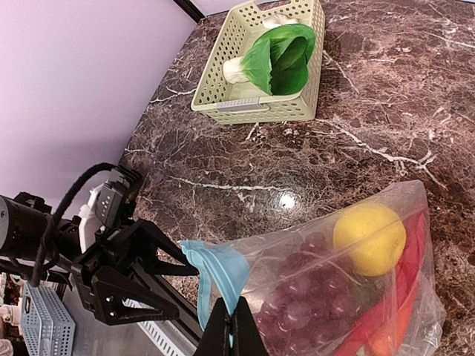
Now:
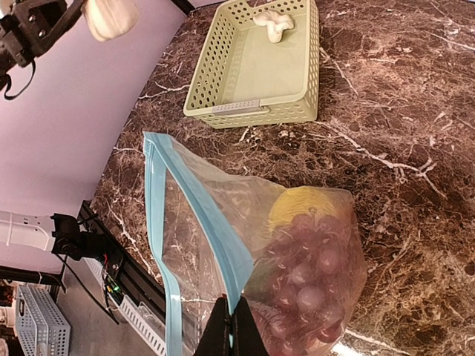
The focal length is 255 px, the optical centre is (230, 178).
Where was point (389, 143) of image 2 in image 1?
[389, 138]
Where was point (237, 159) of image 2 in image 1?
[243, 157]
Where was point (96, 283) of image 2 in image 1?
hidden
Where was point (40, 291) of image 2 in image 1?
[47, 289]
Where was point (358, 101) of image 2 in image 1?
[359, 99]
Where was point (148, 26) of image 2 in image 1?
[160, 33]
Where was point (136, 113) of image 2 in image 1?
[148, 116]
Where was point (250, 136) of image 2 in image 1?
[256, 135]
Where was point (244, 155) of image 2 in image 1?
[250, 152]
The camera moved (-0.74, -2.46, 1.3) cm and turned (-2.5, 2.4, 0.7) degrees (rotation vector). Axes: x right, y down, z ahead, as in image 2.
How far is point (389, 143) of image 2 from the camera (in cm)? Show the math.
Same point in image 1: (389, 138)
Lens distortion: too large to triangulate
Depth by eye ≈ 29.3 cm
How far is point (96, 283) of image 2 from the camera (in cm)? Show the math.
Same point in image 1: hidden, so can't triangulate
Depth by eye ≈ 54.4 cm
